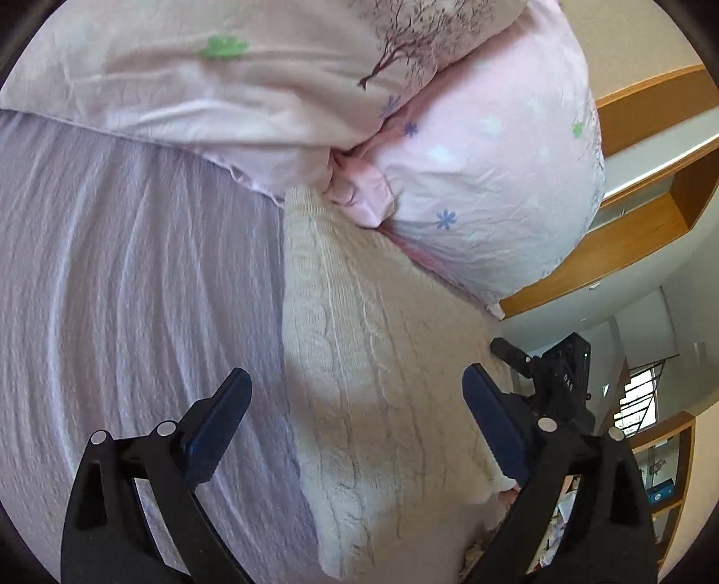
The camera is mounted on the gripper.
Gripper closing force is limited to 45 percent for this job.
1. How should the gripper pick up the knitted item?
Gently, without snagging the knit.
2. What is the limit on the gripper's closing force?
The closing force is limited to 45 percent.
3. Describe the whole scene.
A cream cable-knit piece of clothing lies on a bed with a lilac sheet, next to pale pink pillows with printed patterns. Two dark gripper fingers reach in from the bottom of the view. Wooden shelving and another black device can be seen off to the right.
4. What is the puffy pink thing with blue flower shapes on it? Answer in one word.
Pillow
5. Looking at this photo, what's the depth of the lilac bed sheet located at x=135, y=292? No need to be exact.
10 cm.
